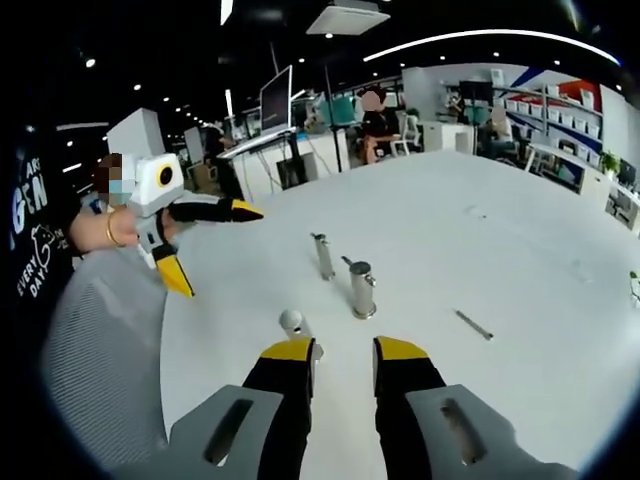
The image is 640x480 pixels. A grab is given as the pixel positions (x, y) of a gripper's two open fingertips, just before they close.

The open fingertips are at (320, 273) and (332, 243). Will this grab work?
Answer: Yes

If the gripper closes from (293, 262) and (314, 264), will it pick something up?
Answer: No

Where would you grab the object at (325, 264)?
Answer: [[314, 257], [336, 258]]

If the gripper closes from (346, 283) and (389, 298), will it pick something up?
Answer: Yes

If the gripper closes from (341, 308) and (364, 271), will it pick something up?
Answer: Yes

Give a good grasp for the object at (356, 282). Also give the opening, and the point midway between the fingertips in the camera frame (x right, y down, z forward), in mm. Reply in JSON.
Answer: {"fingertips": [[352, 312], [373, 273]], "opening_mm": 54, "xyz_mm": [29, 47, 202]}

